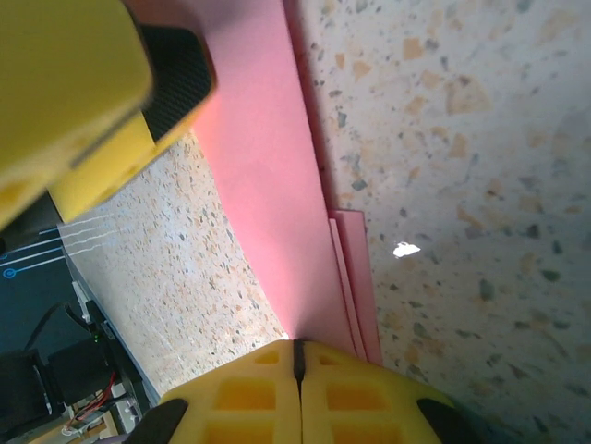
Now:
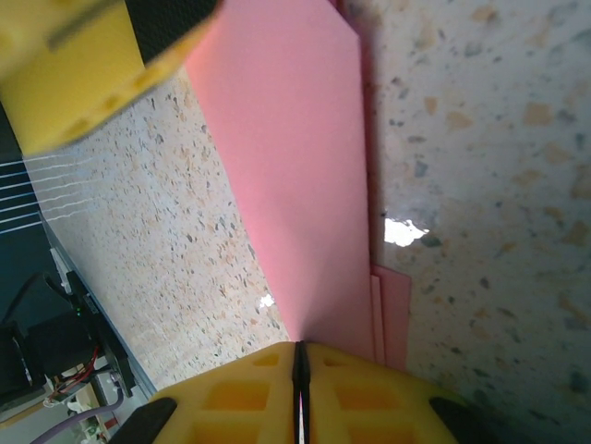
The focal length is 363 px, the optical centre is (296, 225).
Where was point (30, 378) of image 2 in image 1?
[49, 406]
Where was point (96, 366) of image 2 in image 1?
[114, 394]
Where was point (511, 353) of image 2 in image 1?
[434, 276]
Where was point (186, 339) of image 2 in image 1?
[189, 345]
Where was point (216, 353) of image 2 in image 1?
[213, 352]
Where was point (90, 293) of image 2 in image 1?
[107, 320]
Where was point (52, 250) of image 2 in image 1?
[73, 283]
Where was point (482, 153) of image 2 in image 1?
[381, 92]
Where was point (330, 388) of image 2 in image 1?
on the gripper
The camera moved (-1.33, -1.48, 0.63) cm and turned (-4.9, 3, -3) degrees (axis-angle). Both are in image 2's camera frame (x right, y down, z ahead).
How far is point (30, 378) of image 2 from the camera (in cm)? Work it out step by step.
Match in image 1: (49, 406)
Lens distortion: small
Without the rotation = (49, 406) rotated by (4.9, -3, 3) degrees = (22, 361)
Parallax in y = 361 - 378 = -17 px
Pixels from centre = 361 - 225 = 136 px
Depth = (focal length * move down - pixels from centre * move ahead) / parallax = (363 * (-1.48) - 136 * 0.63) / (-17) = (-537.24 - 85.68) / (-17) = -622.92 / (-17) = 36.6 cm
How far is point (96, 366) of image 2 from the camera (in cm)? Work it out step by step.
Match in image 1: (114, 394)
Lens distortion: small
Without the rotation = (114, 394) rotated by (4.9, -3, 3) degrees = (89, 352)
Parallax in y = 352 - 366 = -14 px
Pixels from centre = 352 - 225 = 127 px
Depth = (focal length * move down - pixels from centre * move ahead) / parallax = (363 * (-1.48) - 127 * 0.63) / (-14) = (-537.24 - 80.01) / (-14) = -617.25 / (-14) = 44.1 cm
